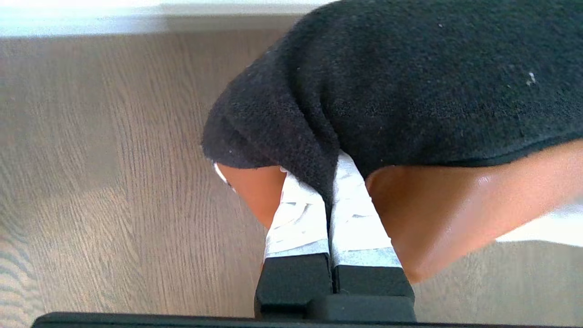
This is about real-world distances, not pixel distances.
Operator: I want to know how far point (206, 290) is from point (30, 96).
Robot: Approximately 367 millimeters.
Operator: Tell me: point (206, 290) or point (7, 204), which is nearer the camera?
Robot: Point (7, 204).
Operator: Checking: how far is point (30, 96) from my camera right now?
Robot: Approximately 374 millimeters.
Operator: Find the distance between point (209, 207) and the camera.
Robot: Approximately 468 millimeters.
